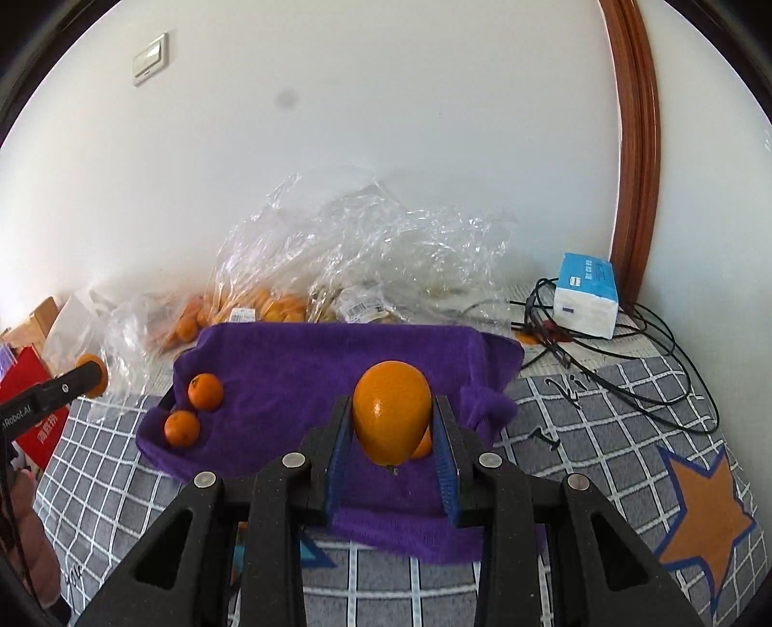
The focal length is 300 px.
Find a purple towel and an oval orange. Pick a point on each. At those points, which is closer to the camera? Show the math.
Purple towel: pixel (299, 376), depth: about 31.6 cm
Oval orange: pixel (392, 410), depth: about 10.3 cm
Compare the depths: 10.3 < 31.6
Answer: oval orange
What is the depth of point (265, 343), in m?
0.346
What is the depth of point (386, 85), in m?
0.307
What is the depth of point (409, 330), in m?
0.315
